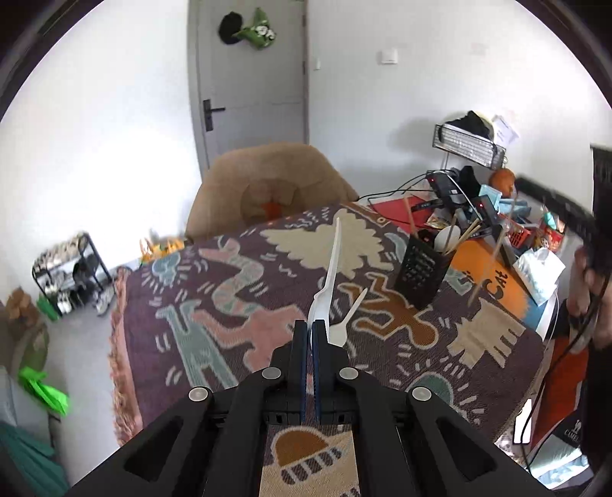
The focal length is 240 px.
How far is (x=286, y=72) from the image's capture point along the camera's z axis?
1.30m

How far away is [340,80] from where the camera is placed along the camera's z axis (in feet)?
3.75

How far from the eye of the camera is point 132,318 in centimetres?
36.5

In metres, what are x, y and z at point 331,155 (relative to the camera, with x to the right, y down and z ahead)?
(0.168, -0.799, 1.559)

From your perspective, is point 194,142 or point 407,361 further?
point 194,142

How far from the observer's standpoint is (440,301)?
406mm

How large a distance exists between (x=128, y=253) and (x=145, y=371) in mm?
1712

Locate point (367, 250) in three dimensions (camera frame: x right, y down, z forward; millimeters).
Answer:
(135, -36, 529)

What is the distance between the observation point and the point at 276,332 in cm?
36.3

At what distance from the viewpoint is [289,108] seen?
1.52 meters

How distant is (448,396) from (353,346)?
17.4cm

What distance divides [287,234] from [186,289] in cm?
27.5

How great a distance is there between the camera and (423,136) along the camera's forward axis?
0.87 m

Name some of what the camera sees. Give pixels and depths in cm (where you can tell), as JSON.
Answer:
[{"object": "orange mat", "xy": [493, 278], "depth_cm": 45.9}, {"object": "tan chair", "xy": [267, 187], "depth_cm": 75.4}, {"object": "patterned cloth", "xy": [229, 298], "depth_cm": 41.7}, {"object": "white spoon", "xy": [341, 327], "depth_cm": 36.1}, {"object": "tissue pack", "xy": [539, 269]}, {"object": "shoe rack", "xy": [72, 275]}]

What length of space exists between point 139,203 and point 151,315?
1.46m

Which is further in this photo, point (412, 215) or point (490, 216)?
point (412, 215)

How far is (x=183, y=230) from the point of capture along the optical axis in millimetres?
1675

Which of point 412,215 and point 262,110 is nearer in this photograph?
point 412,215
